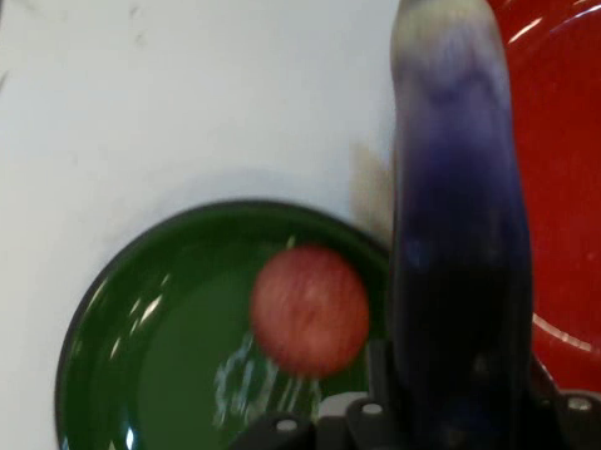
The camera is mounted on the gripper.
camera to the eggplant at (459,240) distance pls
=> 5.9 inches
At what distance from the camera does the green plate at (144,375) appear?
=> 16.9 inches
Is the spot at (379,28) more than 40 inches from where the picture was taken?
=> nope
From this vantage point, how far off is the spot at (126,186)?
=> 17.7 inches
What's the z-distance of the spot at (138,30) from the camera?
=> 18.0 inches
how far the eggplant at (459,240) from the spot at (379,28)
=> 11.4 inches
